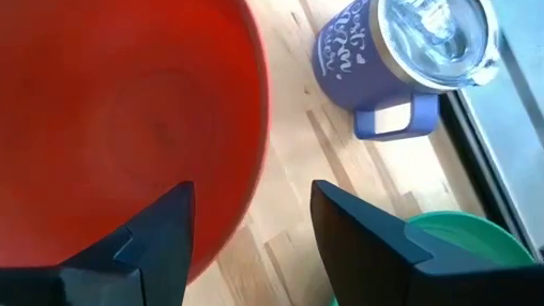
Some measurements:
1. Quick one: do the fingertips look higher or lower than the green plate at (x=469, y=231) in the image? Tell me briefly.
In the image, the fingertips appear higher than the green plate at (x=469, y=231).
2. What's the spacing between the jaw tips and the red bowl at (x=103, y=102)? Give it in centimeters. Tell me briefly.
Around 11.3 cm to the red bowl.
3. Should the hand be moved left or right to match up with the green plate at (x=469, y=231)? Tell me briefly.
Right, I think.
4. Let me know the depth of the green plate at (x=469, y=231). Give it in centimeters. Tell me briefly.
It's roughly 32.9 cm from the lens.
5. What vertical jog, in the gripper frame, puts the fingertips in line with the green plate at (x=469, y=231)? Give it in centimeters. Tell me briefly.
It's 14.5 cm down.
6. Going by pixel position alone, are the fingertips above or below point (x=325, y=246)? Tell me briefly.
In the photo, the fingertips are above point (x=325, y=246).
